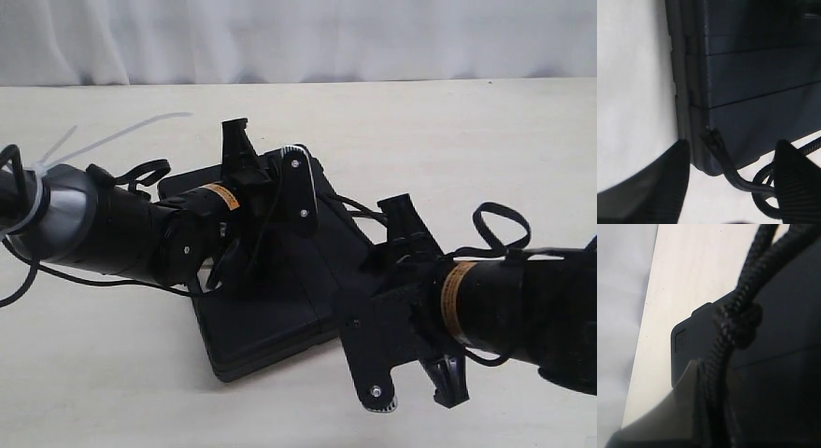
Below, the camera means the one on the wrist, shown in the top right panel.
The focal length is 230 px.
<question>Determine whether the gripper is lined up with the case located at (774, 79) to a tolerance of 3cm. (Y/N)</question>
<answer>N</answer>
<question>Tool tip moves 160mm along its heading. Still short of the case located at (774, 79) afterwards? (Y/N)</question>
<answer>N</answer>
